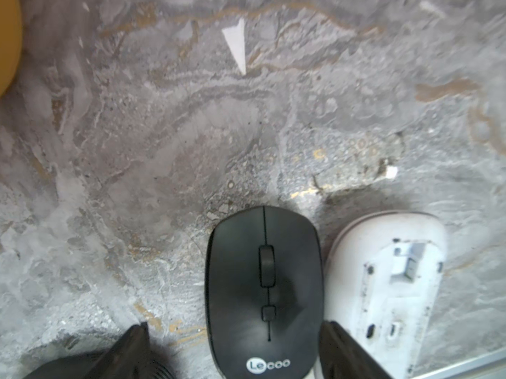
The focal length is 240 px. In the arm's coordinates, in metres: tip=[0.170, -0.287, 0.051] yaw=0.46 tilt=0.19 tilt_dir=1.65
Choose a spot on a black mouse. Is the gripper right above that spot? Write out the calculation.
Black mouse: at (264, 265)
Going straight down, the gripper lands at: (232, 310)
Error right in the picture ≈ 0.014 m
Error up in the picture ≈ 0.021 m
Picture right, in the arm's axes = (cos(yaw), sin(yaw)) = (cos(0.46), sin(0.46)) = (0.896, 0.444)
Picture up, in the arm's axes = (-sin(yaw), cos(yaw)) = (-0.444, 0.896)
Move = error right × picture right + error up × picture up = 0.014 × (0.896, 0.444) + 0.021 × (-0.444, 0.896) = (0.003, 0.025) m
New position = tip + move = (0.170, -0.287) + (0.003, 0.025) = (0.173, -0.262) m
Distance to move = √(0.003² + 0.025²) = 0.025 m
Lined up (within 0.02 m)? 0.025 ≥ 0.02, so no
